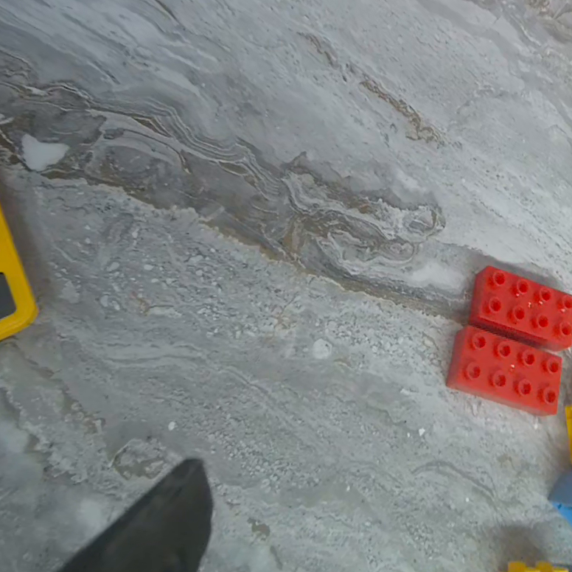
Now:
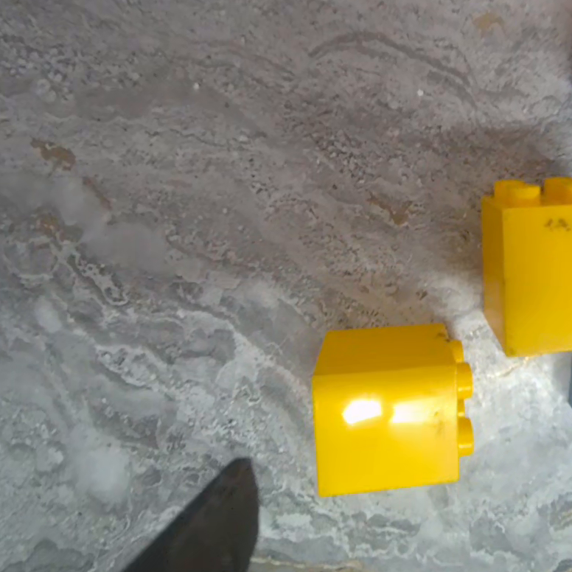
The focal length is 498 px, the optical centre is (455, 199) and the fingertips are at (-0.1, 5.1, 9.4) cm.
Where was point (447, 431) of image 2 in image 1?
out of view
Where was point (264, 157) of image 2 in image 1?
[377, 537]
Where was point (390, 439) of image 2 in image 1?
out of view
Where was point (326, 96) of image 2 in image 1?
[417, 499]
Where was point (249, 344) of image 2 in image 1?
out of view
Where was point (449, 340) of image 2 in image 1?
out of view
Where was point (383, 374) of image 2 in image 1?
out of view
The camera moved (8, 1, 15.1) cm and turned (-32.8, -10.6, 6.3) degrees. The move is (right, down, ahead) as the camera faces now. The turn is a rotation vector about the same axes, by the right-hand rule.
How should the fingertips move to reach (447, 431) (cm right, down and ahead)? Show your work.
Same point in image 1: out of view, so can't triangulate
Depth by eye ≈ 13.7 cm
Right of the camera ≈ -0.2 cm
Down from the camera ≈ 6.0 cm
From the fingertips = (right, down, depth) − fingertips = (-0.2, 6.0, 13.7) − (-0.1, 5.1, 9.4) = (-0.1, 0.9, 4.3) cm
Between the fingers? no
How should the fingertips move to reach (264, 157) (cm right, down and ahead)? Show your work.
Same point in image 1: (377, 537)
Lens distortion: small
With the camera's turn undone = (377, 537) rotated by (32.8, 10.6, -6.3) degrees = (494, 210)
Shift in x = 494 − 264 = 230 px
Pixels from centre = 494 − 455 = 39 px
Depth = (focal length × move right − pixels from centre × move ahead) ÷ shift = (498 × 8 − 39 × 15.1) ÷ 230 = (3984 − 588.9) ÷ 230 = 3395.1 ÷ 230 = 14.8 cm
Right of the camera = (x − centre x) × depth ÷ focal length = (264 − 455) × 14.8 ÷ 498 = -5.7 cm
Down from the camera = (y − centre y) × depth ÷ focal length = (157 − 199) × 14.8 ÷ 498 = -1.2 cm
From the fingertips = (right, down, depth) − fingertips = (-5.7, -1.2, 14.8) − (-0.1, 5.1, 9.4) = (-5.6, -6.3, 5.4) cm
Between the fingers? no
